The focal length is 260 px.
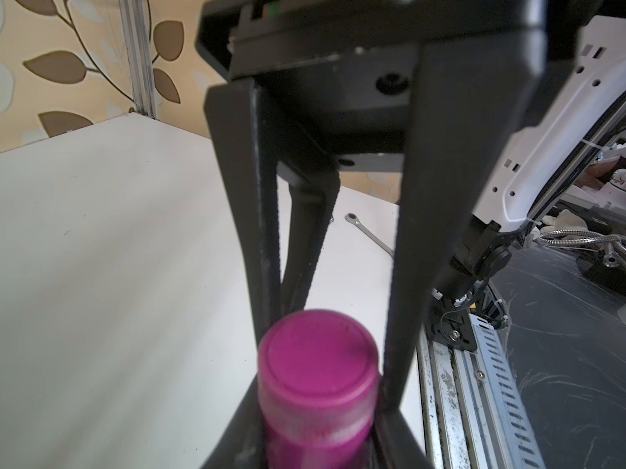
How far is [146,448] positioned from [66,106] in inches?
24.54

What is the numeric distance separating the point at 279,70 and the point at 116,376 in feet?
0.974

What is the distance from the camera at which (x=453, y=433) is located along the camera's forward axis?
0.909 ft

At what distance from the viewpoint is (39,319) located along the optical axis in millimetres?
267

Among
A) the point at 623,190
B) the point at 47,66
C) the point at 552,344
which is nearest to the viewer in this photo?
the point at 552,344

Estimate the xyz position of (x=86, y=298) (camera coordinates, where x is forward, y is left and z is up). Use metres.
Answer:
(0.293, 0.249, -0.066)

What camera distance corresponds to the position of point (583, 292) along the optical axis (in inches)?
20.59

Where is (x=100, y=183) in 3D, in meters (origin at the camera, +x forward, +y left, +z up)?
(0.436, 0.349, 0.079)

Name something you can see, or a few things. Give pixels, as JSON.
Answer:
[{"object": "lid", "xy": [317, 355]}, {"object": "paint jar", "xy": [310, 438]}]

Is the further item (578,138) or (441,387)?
(441,387)

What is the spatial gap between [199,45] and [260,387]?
0.102 meters

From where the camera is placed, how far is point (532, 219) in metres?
0.310

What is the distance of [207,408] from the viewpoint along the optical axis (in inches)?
9.60

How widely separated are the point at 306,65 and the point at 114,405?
29.7 cm

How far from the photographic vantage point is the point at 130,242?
0.362 meters

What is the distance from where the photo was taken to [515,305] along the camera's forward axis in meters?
0.445

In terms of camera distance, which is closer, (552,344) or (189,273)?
(189,273)

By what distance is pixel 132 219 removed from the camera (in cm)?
39.3
